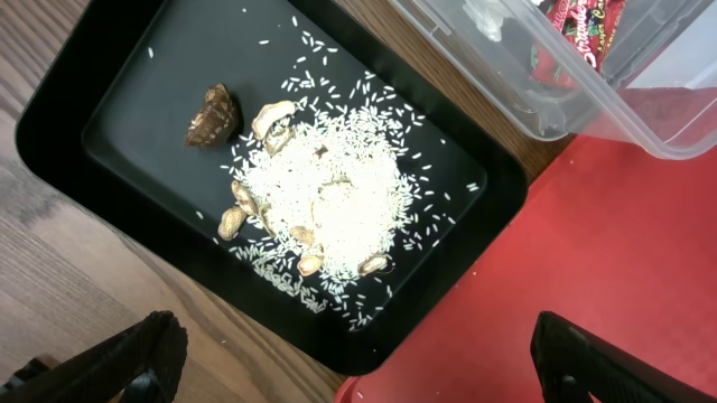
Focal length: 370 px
Prompt: Looking at this photo, what's the depth of the black tray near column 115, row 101? Round it.
Response: 24 centimetres

Prompt: Estimate the vertical offset, in the gripper frame, from the end-effector axis to the black tray. Round it.
Response: Up by 3 centimetres

Prompt: The black tray on the left side of the tool?
Response: Yes

